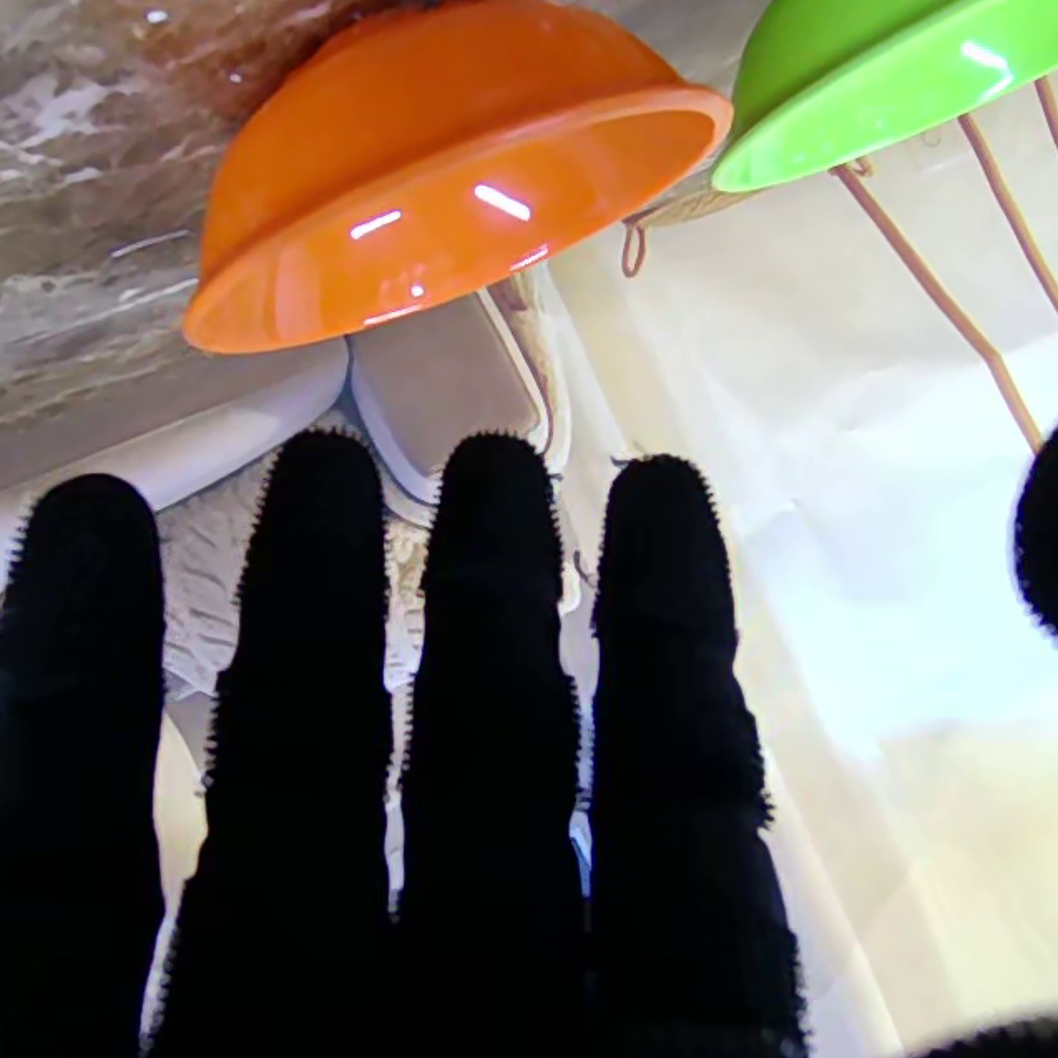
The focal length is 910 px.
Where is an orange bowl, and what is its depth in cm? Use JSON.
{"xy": [484, 122], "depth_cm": 17.3}
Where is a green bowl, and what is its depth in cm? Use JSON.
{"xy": [861, 68], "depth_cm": 21.7}
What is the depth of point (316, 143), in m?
0.18
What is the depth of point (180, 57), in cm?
19.4
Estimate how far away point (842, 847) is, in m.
0.54
